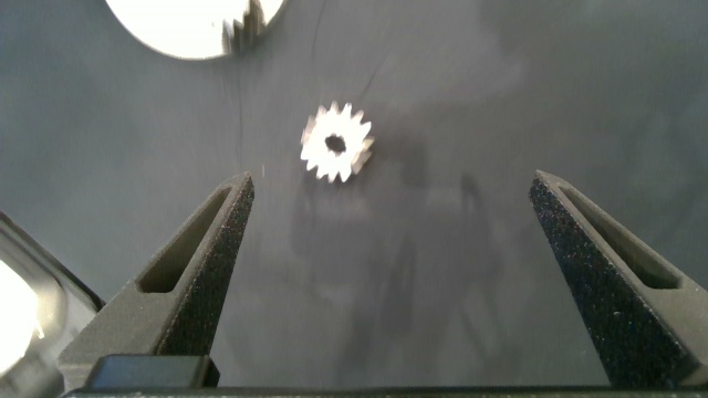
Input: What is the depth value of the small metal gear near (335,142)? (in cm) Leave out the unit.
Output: 22.0
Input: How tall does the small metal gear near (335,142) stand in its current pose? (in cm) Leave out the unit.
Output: 2.3
